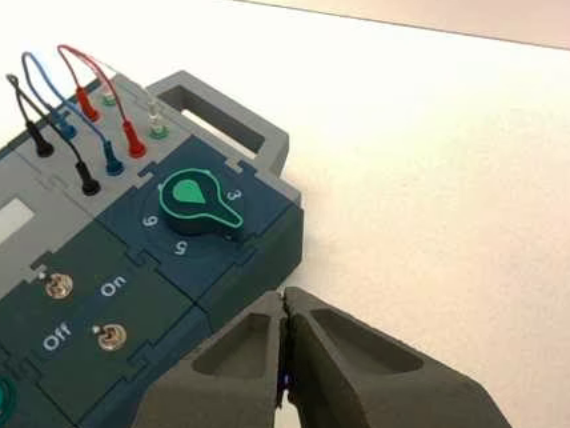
In this image, the depth of pixel (79, 268) is roughly 37.1 cm.
In this image, the depth of pixel (185, 126) is roughly 44.3 cm.
The estimated depth of pixel (124, 284) from the camera is 36.5 cm.
Looking through the camera, pixel (59, 383) is about 32.9 cm away.
Pixel (17, 295) appears at a camera distance of 36.0 cm.
